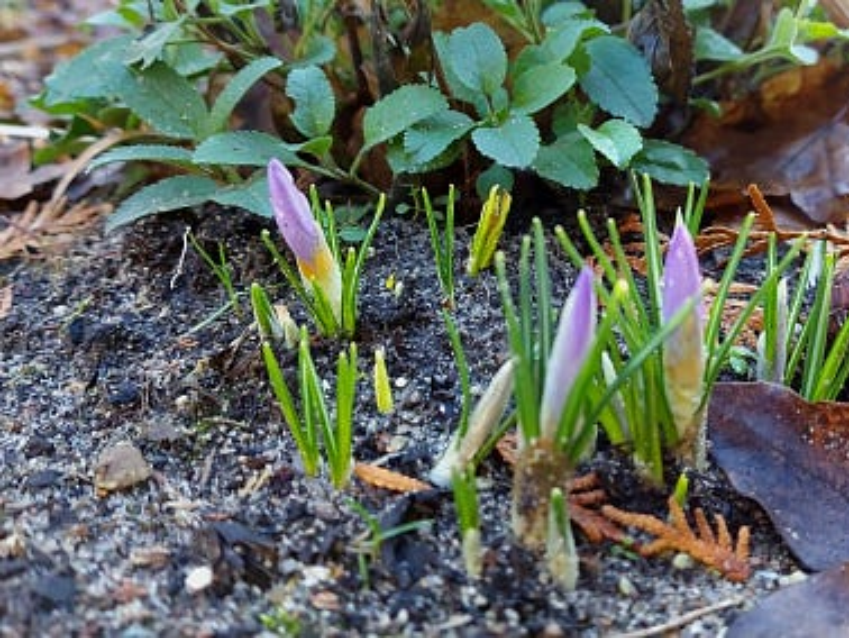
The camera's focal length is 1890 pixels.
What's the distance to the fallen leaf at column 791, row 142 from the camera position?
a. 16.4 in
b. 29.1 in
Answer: b
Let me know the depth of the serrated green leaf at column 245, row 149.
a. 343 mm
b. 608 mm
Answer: b
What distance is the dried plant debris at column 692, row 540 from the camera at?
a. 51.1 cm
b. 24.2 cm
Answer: a
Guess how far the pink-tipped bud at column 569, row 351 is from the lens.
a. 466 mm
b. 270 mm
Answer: a
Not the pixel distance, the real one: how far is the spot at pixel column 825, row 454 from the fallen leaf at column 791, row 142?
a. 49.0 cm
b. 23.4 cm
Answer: b
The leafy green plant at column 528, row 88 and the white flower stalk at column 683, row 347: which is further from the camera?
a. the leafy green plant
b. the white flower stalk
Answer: a
